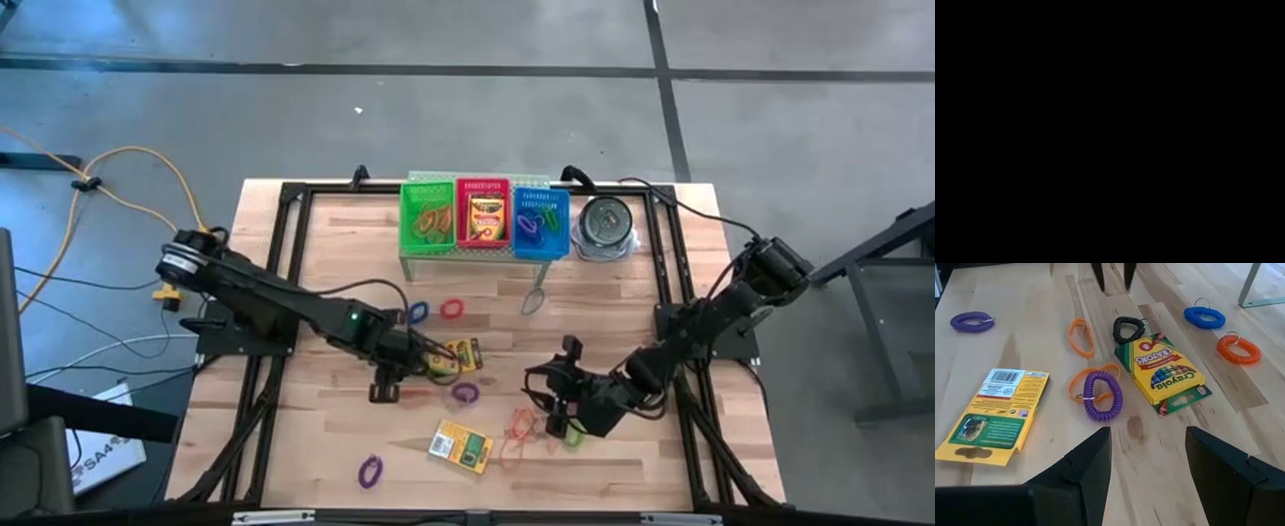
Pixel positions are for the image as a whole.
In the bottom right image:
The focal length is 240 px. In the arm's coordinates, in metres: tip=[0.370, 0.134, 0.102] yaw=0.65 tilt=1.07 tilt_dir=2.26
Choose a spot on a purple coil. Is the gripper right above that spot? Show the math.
Purple coil: at (1103, 395)
Spot straight below the gripper: (1153, 503)
Gap right in the image ≈ -0.049 m
Gap up in the image ≈ 0.110 m
Image right, in the arm's axes = (cos(yaw), sin(yaw)) = (cos(0.65), sin(0.65)) = (0.796, 0.605)
Image up, in the arm's axes = (-sin(yaw), cos(yaw)) = (-0.605, 0.796)
Move = gap right × image right + gap up × image up = -0.049 × (0.796, 0.605) + 0.110 × (-0.605, 0.796) = (-0.106, 0.058) m
Goal = tip + move = (0.370, 0.134) + (-0.106, 0.058) = (0.264, 0.192) m
Length of the move = √((-0.106)² + 0.058²) = 0.121 m
Lined up (within 0.02 m)? 0.121 ≥ 0.02, so no
